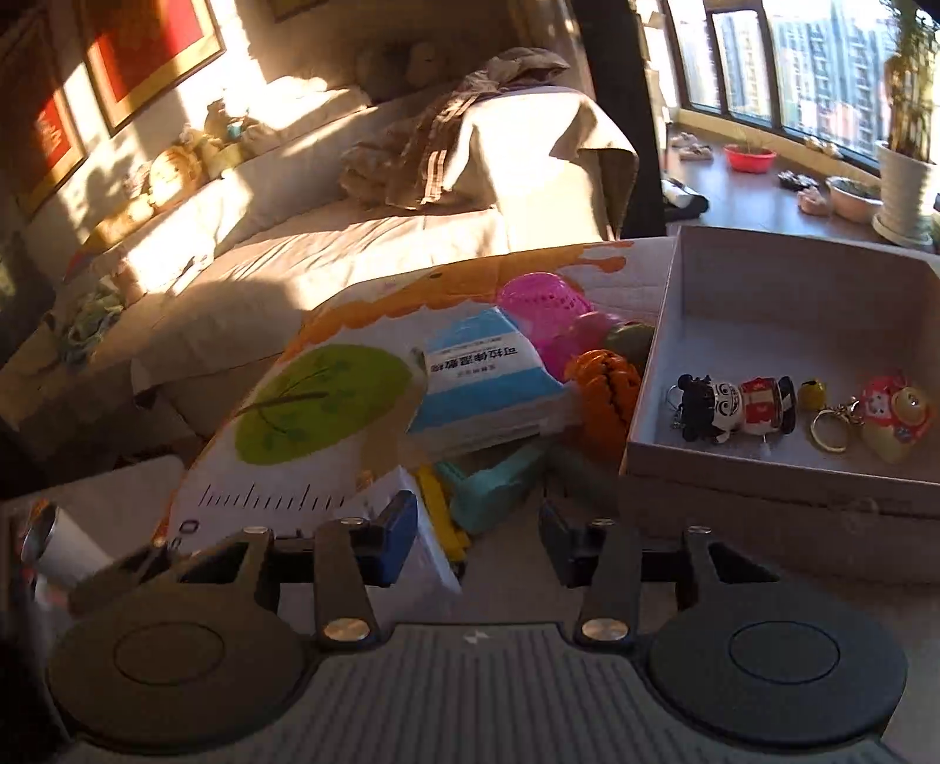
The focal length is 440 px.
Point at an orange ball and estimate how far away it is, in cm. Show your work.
Pixel: (606, 388)
Endpoints: (584, 450), (609, 351)
Apparent span = √((609 - 584)² + (450 - 351)²) = 102 px
True span ≈ 5.1 cm
Distance = focal length · true span / apparent span = 440 · 5.1 / 102 = 22.0 cm
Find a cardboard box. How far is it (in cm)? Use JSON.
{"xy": [764, 471], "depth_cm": 11.9}
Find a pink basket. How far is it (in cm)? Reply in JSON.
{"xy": [544, 306], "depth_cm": 29.4}
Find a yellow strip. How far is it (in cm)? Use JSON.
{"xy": [441, 506], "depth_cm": 21.3}
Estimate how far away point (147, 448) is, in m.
1.204
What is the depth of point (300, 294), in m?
0.916
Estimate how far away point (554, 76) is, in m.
0.832
